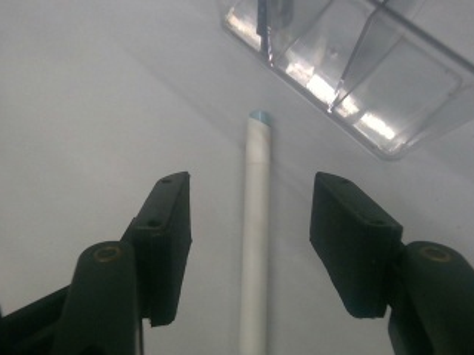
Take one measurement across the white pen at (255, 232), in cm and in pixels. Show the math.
Physical size ≈ 1.2 cm
Edge pixels: (244, 232), (269, 233)
Size in the image = √((269 − 244)² + (233 − 232)²) = 25 px
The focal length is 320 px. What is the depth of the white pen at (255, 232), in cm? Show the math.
Depth = focal length × physical size / size in the image = 320 × 1.2 / 25 = 15.4 cm
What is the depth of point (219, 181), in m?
0.174
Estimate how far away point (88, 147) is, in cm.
19.0
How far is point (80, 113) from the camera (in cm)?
19.4
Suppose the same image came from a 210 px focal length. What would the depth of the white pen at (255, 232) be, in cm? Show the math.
Depth = focal length × physical size / size in the image = 210 × 1.2 / 25 = 10.1 cm
